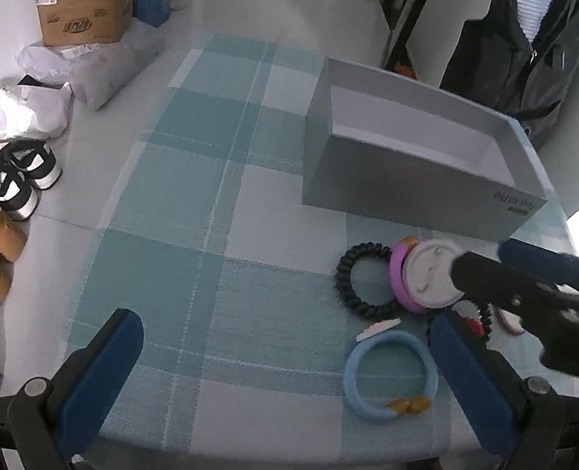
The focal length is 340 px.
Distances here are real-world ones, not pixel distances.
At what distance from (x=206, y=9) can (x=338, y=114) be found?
4.408 feet

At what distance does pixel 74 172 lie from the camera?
66.0 centimetres

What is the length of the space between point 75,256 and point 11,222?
0.163m

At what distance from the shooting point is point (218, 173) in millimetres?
221

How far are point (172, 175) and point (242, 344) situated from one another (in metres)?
0.119

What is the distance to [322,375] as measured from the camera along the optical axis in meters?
0.166

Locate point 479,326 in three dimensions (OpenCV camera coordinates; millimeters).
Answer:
(117, 57, 180)

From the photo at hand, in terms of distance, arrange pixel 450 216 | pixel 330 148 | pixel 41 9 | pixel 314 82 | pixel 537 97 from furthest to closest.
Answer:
1. pixel 41 9
2. pixel 537 97
3. pixel 314 82
4. pixel 450 216
5. pixel 330 148

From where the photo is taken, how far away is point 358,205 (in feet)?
0.724

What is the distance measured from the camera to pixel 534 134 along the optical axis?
1.374 ft

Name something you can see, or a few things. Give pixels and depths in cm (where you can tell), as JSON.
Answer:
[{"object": "purple ring", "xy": [396, 280]}, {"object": "dark jacket", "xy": [537, 34], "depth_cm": 33.5}, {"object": "cardboard box", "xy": [87, 4], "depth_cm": 61.9}, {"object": "white round case", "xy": [431, 277], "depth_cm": 18.5}, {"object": "empty grey box", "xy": [423, 154]}]

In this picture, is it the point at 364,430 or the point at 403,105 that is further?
the point at 403,105

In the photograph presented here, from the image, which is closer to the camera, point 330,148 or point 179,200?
point 330,148

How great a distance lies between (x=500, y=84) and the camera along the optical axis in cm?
41.9

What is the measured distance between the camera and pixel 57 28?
645 millimetres

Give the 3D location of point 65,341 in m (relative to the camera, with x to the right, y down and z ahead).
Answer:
(-0.117, 0.057, 0.142)

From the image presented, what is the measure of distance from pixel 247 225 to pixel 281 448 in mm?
130

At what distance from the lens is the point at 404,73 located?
1.040 metres
